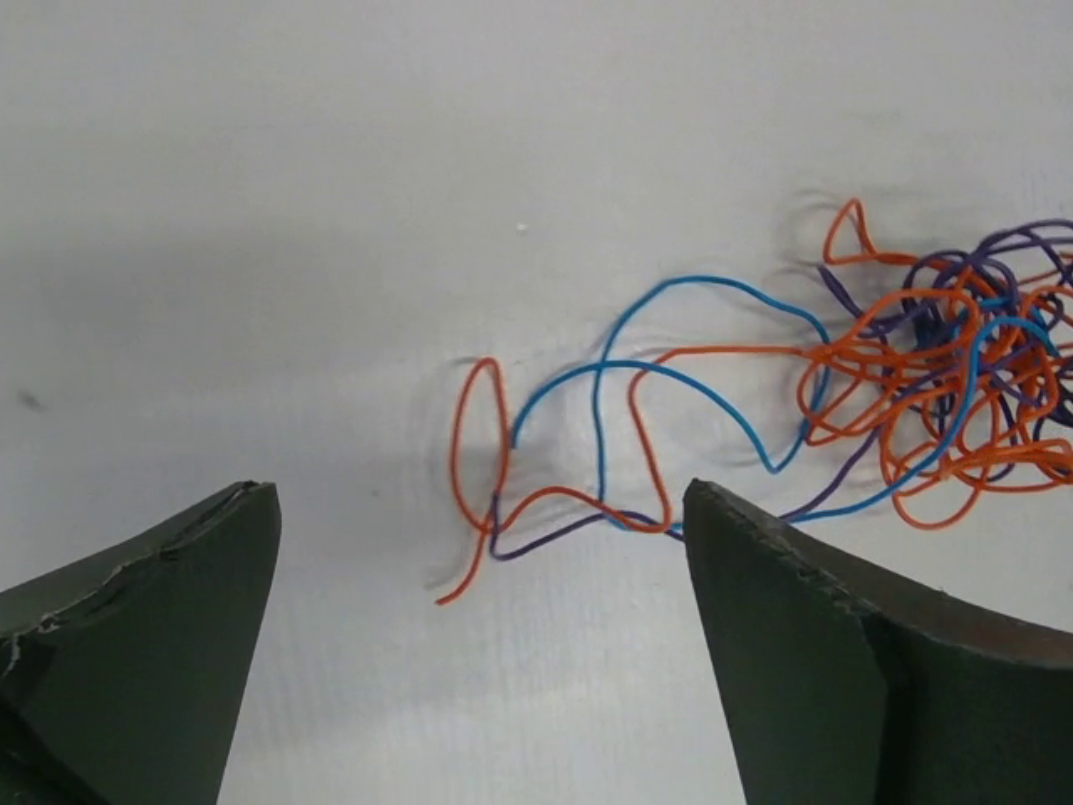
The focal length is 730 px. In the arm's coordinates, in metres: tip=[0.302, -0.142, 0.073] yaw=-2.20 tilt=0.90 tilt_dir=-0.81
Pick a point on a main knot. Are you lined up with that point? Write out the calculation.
Main knot: at (973, 359)
Where the gripper would land if lowered vertically: (441, 479)
Gap right in the image ~ 0.148 m
Gap up in the image ~ 0.033 m
Image right, in the arm's axes = (cos(yaw), sin(yaw)) = (cos(-2.20), sin(-2.20)) = (-0.589, -0.808)
Image up, in the arm's axes = (-sin(yaw), cos(yaw)) = (0.808, -0.589)
Move = gap right * image right + gap up * image up = 0.148 * (-0.589, -0.808) + 0.033 * (0.808, -0.589) = (-0.061, -0.139) m
New position = tip + move = (0.302, -0.142) + (-0.061, -0.139) = (0.241, -0.281) m
Length of the move = sqrt((-0.061)**2 + (-0.139)**2) = 0.152 m
Lined up (within 0.02 m)? 0.152 >= 0.02, so no
